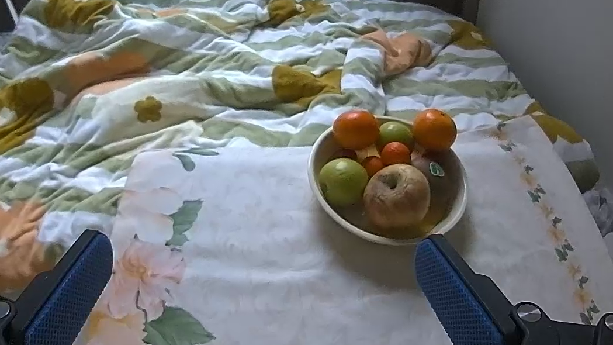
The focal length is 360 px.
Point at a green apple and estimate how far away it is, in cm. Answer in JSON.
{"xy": [343, 179], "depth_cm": 37.7}
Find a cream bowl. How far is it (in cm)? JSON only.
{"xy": [454, 214], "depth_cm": 36.2}
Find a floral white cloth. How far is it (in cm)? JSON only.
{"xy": [297, 330], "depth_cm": 30.4}
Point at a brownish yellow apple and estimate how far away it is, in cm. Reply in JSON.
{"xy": [397, 196], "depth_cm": 33.5}
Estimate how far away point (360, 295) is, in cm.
32.8
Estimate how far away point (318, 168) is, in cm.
42.9
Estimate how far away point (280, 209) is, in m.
0.41
